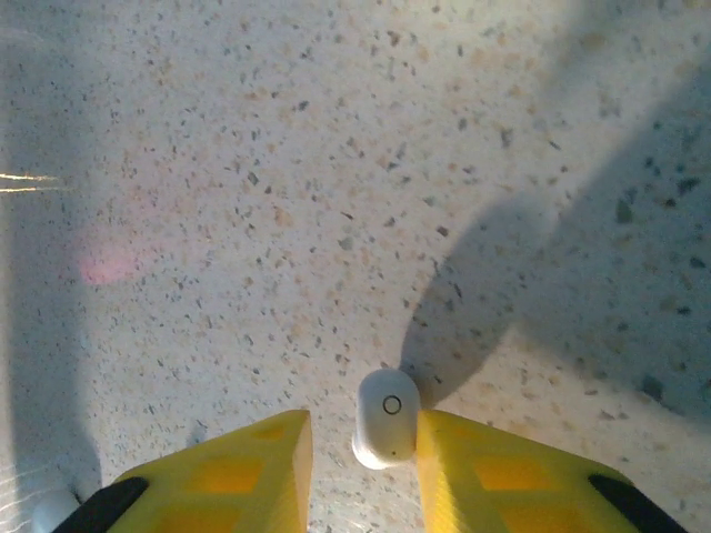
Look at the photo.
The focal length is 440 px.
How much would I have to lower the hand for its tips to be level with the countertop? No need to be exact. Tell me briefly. To bring its tips level with the countertop, the hand must descend 0.02 m.
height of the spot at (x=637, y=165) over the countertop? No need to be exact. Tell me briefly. Relative to the countertop, the height of the spot at (x=637, y=165) is 0.00 m.
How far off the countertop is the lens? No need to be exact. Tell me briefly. The camera is 0.09 m above the countertop.
